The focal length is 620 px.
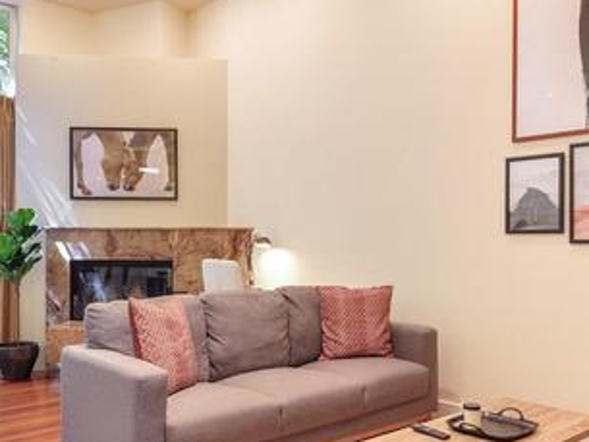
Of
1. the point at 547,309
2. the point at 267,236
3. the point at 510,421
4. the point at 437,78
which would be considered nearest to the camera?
the point at 510,421

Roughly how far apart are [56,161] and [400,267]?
348 cm

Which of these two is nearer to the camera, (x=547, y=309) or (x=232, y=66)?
(x=547, y=309)

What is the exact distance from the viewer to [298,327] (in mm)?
3793

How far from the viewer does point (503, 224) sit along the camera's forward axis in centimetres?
374

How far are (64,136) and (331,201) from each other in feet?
8.93

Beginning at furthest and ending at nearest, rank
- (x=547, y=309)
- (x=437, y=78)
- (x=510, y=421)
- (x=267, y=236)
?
(x=267, y=236) > (x=437, y=78) > (x=547, y=309) > (x=510, y=421)

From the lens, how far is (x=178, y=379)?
308 centimetres

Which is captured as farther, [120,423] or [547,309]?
[547,309]

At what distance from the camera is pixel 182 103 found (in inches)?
236

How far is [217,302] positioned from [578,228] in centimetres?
205

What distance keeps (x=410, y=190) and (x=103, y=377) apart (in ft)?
8.01

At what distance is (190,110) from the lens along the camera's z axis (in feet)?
19.7

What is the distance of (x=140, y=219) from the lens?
5933 mm

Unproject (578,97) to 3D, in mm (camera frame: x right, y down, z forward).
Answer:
(1568, -673, 3421)

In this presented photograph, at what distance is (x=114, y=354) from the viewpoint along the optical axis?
2943 mm

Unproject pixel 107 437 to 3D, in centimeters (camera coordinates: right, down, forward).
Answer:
(-83, 96, 271)

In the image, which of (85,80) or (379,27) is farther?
(85,80)

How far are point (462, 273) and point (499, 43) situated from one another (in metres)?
1.44

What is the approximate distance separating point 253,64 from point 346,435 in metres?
3.56

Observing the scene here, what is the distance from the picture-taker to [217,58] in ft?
19.9

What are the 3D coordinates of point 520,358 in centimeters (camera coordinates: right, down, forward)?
(135, 82, 362)

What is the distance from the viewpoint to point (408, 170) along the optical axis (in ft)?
14.2
